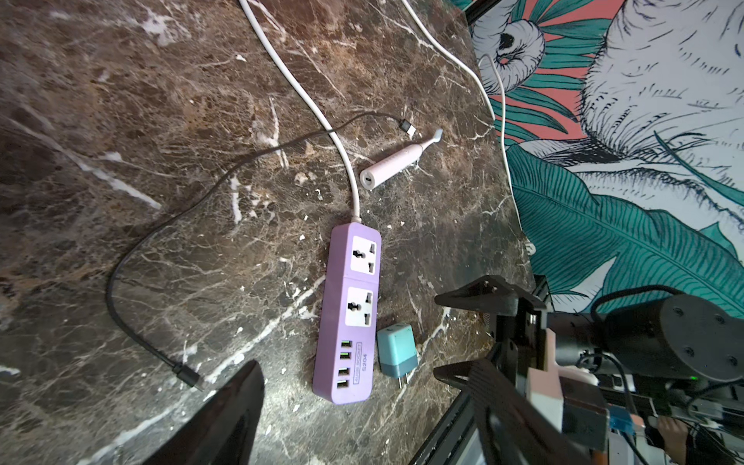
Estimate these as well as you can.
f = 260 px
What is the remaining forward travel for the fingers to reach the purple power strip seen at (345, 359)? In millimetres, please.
about 99 mm
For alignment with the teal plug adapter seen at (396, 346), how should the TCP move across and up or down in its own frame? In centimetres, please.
right: 3.3 cm, down: 14.9 cm
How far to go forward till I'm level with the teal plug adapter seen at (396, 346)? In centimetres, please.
about 13.4 cm
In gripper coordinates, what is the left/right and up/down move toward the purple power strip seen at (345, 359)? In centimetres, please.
left: 1.9 cm, down: 12.3 cm
